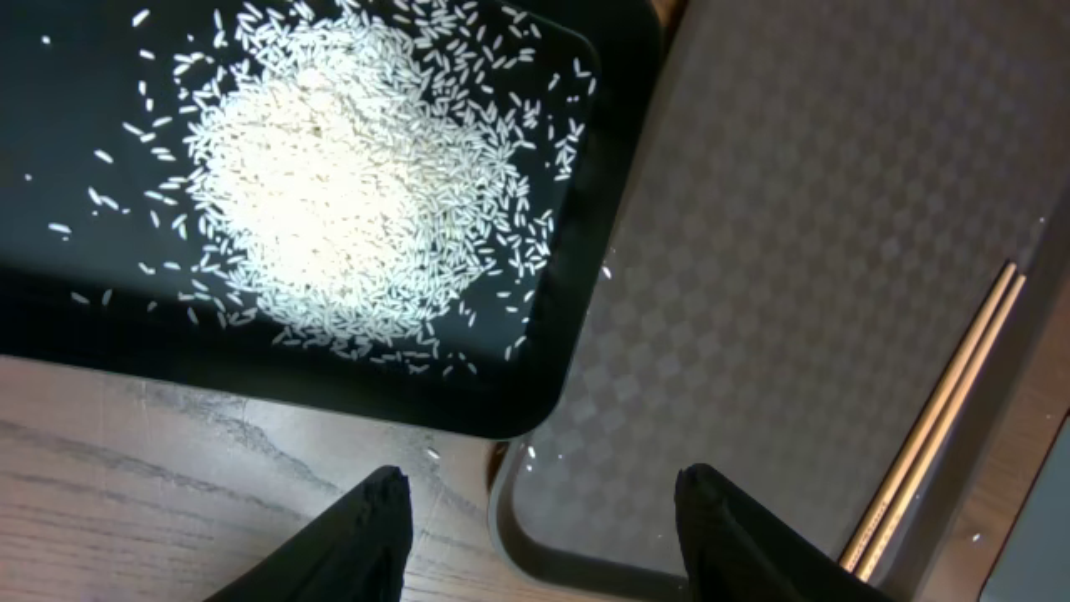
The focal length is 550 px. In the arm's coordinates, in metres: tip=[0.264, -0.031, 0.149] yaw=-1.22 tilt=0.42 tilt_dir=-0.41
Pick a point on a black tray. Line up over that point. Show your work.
Black tray: pixel (69, 101)
Going straight down, the gripper lands at: (434, 324)
Gap right in the picture ≈ -0.129 m
Gap up in the picture ≈ 0.088 m
Picture right, in the arm's axes = (cos(yaw), sin(yaw)) = (cos(-1.22), sin(-1.22)) = (0.344, -0.939)
Picture up, in the arm's axes = (-sin(yaw), cos(yaw)) = (0.939, 0.344)
Move = gap right · picture right + gap up · picture up = -0.129 · (0.344, -0.939) + 0.088 · (0.939, 0.344) = (0.038, 0.151) m
Target = tip + move = (0.264, -0.031) + (0.038, 0.151) = (0.302, 0.120) m
Length of the move = √(0.038² + 0.151²) = 0.156 m
Lined up already (within 0.02 m)? 0.156 ≥ 0.02, so no
